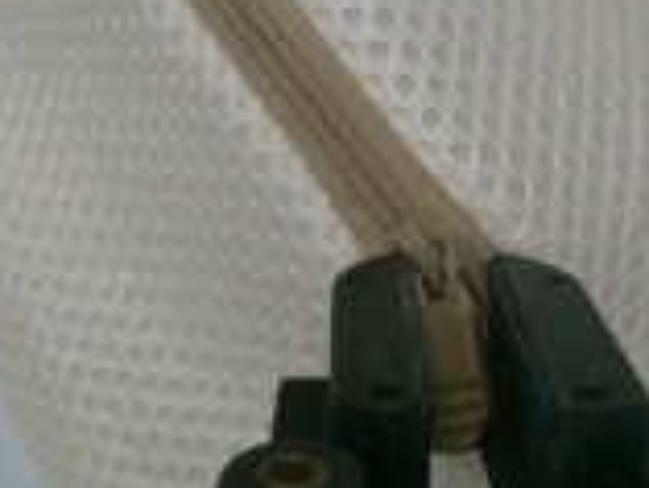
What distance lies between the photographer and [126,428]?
0.416 feet

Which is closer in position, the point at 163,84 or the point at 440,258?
the point at 440,258

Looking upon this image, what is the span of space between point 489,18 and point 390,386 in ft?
0.198

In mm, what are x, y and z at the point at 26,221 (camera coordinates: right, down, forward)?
(-46, -3, 142)

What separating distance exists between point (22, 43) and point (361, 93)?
0.208 ft

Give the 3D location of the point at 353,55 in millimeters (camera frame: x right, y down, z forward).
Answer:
(4, -23, 109)

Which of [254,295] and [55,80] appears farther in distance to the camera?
[55,80]

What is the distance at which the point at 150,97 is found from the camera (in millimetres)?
125

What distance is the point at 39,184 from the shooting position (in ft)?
0.464

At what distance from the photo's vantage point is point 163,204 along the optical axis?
125 mm

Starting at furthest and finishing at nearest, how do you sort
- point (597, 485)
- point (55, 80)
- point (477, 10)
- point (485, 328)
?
1. point (55, 80)
2. point (477, 10)
3. point (485, 328)
4. point (597, 485)

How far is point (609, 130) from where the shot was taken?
0.118 meters

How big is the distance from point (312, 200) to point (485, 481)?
0.039 metres

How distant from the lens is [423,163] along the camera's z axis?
0.106m

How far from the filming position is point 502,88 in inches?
4.37

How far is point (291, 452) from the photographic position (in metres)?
0.071

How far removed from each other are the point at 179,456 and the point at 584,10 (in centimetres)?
8.5

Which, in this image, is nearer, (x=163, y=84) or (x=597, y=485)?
(x=597, y=485)

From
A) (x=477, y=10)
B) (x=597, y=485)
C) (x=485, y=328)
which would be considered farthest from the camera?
(x=477, y=10)

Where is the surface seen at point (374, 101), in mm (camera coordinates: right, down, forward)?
(6, -17, 108)

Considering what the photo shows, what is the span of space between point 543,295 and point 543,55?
0.153ft

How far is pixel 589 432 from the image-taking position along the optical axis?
0.072 metres

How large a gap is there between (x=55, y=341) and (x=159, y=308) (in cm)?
2.0
